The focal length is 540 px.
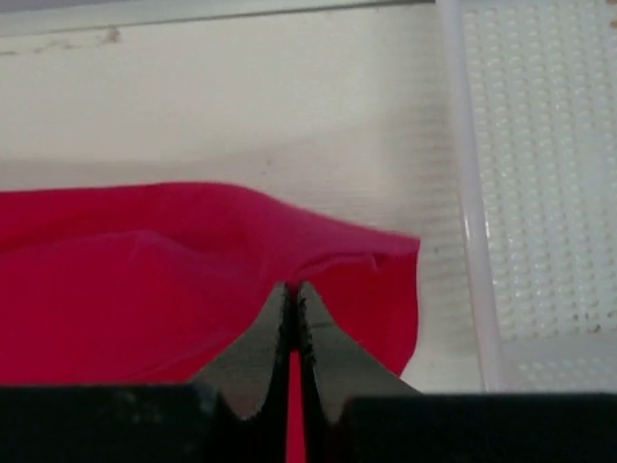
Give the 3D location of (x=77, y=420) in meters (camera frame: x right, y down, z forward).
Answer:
(-0.014, 0.012, 0.033)

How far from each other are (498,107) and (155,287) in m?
0.283

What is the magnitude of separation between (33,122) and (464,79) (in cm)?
31.8

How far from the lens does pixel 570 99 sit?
0.404 meters

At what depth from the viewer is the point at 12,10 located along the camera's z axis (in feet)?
1.346

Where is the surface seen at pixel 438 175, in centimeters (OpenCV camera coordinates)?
(9.9, -4.2, 40.5)

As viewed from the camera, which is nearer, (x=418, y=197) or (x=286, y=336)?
(x=286, y=336)

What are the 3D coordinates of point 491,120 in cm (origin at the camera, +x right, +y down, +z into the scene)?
(13.9, -8.4, 40.3)

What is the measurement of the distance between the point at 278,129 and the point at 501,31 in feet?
0.613

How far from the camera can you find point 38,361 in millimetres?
296

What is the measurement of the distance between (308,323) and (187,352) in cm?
19.5

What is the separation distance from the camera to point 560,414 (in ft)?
0.109

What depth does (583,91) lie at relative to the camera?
0.406 meters

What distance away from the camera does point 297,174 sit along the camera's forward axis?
404 millimetres

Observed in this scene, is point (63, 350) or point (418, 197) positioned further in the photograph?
point (418, 197)

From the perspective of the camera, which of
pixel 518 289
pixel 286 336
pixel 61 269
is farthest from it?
pixel 518 289

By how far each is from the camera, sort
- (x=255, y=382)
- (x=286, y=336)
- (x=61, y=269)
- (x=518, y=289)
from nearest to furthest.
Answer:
(x=255, y=382)
(x=286, y=336)
(x=61, y=269)
(x=518, y=289)

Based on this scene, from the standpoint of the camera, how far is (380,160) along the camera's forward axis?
405 mm

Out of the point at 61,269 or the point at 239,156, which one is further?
the point at 239,156

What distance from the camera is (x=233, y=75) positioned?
1.334 ft

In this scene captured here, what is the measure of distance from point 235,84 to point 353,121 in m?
0.095

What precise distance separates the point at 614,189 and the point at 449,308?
6.08 inches

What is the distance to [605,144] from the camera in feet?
1.322
